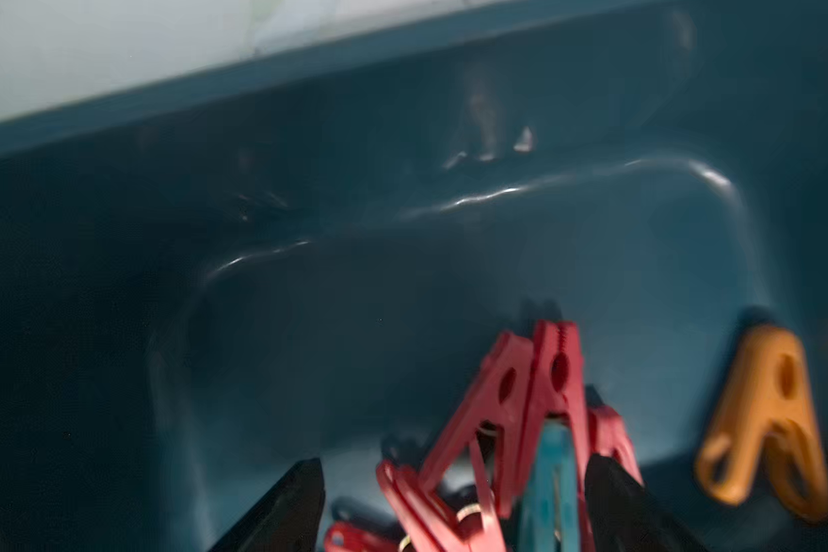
> Am I, at my fingertips, closer than 0.02 meters to the pale teal clothespin seen at (549, 500)? True or false?
false
> What's the offset between my fingertips and the orange clothespin seen at (766, 412), per axis of my own frame? Roughly is fine.
Roughly 0.10 meters right, 0.00 meters up and 0.02 meters forward.
> Quick one: in the hand's frame, is the red clothespin seen at (439, 532) up or down from the tool line, and how far? Roughly is fine.
Move 0.03 meters down.
> Camera-to-red clip seen at (606, 425) range? Roughly is fine.
Looks like 0.11 meters.
> Does the red clip seen at (606, 425) appear on the right-hand side relative to the gripper? True or false?
true
